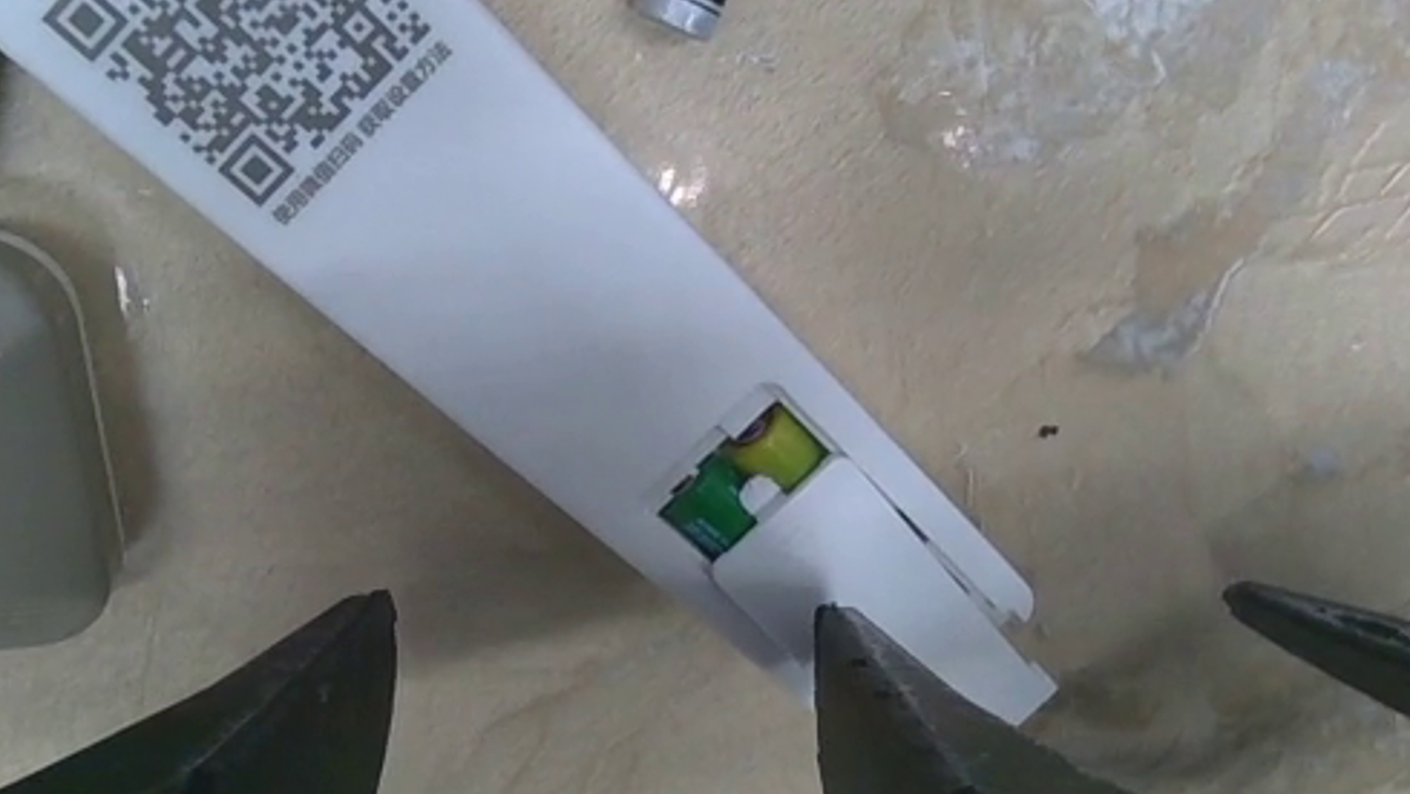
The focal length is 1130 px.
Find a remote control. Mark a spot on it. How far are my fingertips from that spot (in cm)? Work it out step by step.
Where the fingertips would meet: pixel (600, 620), depth: about 14.8 cm
Remote control: pixel (444, 225), depth: about 11.9 cm
Forward = object depth - fingertip depth = 11.9 - 14.8 = -2.9 cm
Right of the fingertips: about -1.5 cm
Down from the fingertips: about -4.6 cm
Total distance = sqrt(forward^2 + right^2 + down^2) = sqrt((-2.9)^2 + (-1.5)^2 + (-4.6)^2) = 5.6 cm
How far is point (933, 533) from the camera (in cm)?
15.3
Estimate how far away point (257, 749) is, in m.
0.094
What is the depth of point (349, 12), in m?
0.108
